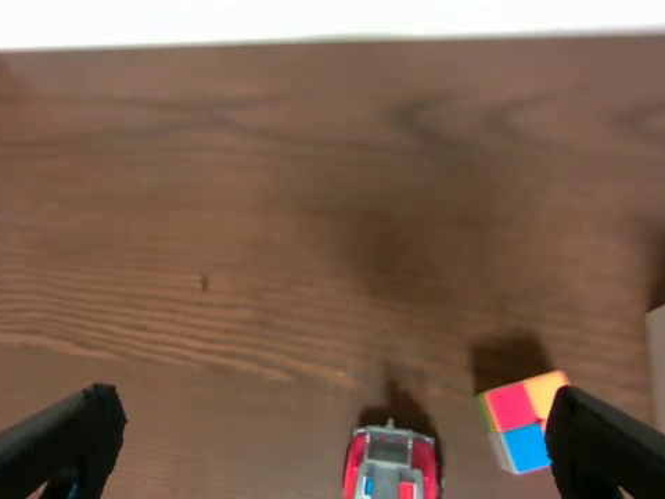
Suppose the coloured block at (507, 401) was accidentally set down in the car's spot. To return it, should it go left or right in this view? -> Right.
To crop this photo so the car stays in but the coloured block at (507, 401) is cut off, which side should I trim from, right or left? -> Right.
